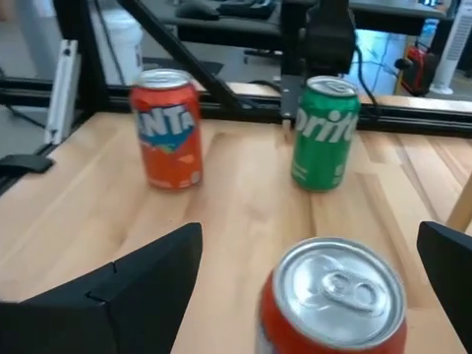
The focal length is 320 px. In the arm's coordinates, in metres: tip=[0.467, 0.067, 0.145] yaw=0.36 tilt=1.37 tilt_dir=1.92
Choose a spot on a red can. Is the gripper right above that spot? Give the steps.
Red can: pixel (334, 294)
Going straight down, the gripper lands at: (303, 295)
Offset right in the image ≈ 0.013 m
Offset up in the image ≈ 0.000 m
Image right, in the arm's axes = (cos(yaw), sin(yaw)) = (cos(0.36), sin(0.36)) = (0.936, 0.352)
Image up, in the arm's axes = (-sin(yaw), cos(yaw)) = (-0.352, 0.936)
Move = offset right × image right + offset up × image up = 0.013 × (0.936, 0.352) + 0.000 × (-0.352, 0.936) = (0.012, 0.005) m
New position = tip + move = (0.467, 0.067) + (0.012, 0.005) = (0.479, 0.072) m
Length of the move = √(0.012² + 0.005²) = 0.013 m
Lined up (within 0.02 m)? 0.013 < 0.02, so yes
